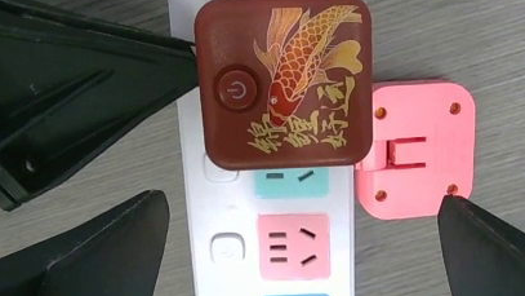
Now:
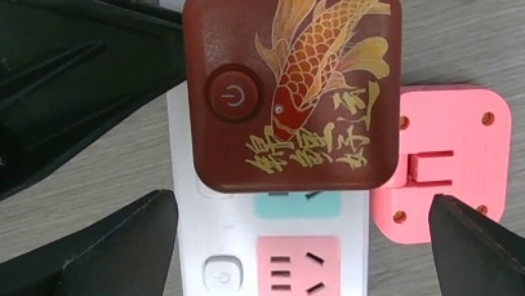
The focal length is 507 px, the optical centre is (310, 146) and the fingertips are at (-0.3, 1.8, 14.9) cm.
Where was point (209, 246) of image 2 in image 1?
[215, 224]
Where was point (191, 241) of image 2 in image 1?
[199, 220]
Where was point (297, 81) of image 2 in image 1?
[288, 77]
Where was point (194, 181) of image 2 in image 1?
[201, 167]
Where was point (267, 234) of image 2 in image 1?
[266, 212]
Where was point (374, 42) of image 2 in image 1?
[349, 44]
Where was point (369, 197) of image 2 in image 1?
[353, 178]
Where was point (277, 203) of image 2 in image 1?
[274, 185]
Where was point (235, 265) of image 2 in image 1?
[238, 241]
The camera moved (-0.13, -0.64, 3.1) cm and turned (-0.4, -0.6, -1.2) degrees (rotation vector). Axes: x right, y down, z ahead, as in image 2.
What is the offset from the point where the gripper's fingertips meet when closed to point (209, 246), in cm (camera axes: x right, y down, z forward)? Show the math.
Same point in image 1: (215, 224)
Lens distortion: small
With the camera's turn undone = (215, 224) rotated by (0.4, 0.6, 1.2) degrees = (219, 218)
Disparity in y = 218 - 246 = -28 px
Pixels from centre = 218 - 146 = 72 px
Depth = (focal length * move down - pixels from centre * move ahead) / disparity = (507 * (-0.64) - 72 * 3.1) / (-28) = (-324.48 - 223.2) / (-28) = -547.68 / (-28) = 19.6 cm
Right of the camera = (x - centre x) * depth / focal length = (209 - 310) * 19.6 / 507 = -3.9 cm
Down from the camera = (y - centre y) * depth / focal length = (246 - 146) * 19.6 / 507 = 3.9 cm
From the fingertips = (right, down, depth) - fingertips = (-3.9, 3.9, 19.6) - (-0.3, 1.8, 14.9) = (-3.6, 2.1, 4.7) cm
If I closed now, would that point be between the fingertips? no
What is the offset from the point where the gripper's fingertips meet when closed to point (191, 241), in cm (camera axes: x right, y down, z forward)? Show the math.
Same point in image 1: (199, 220)
Lens distortion: small
With the camera's turn undone = (199, 220) rotated by (0.4, 0.6, 1.2) degrees = (203, 214)
Disparity in y = 214 - 241 = -27 px
Pixels from centre = 214 - 146 = 68 px
Depth = (focal length * move down - pixels from centre * move ahead) / disparity = (507 * (-0.64) - 68 * 3.1) / (-27) = (-324.48 - 210.8) / (-27) = -535.28 / (-27) = 19.8 cm
Right of the camera = (x - centre x) * depth / focal length = (191 - 310) * 19.8 / 507 = -4.6 cm
Down from the camera = (y - centre y) * depth / focal length = (241 - 146) * 19.8 / 507 = 3.7 cm
From the fingertips = (right, down, depth) - fingertips = (-4.6, 3.7, 19.8) - (-0.3, 1.8, 14.9) = (-4.3, 1.9, 4.9) cm
If I closed now, would that point be between the fingertips? no
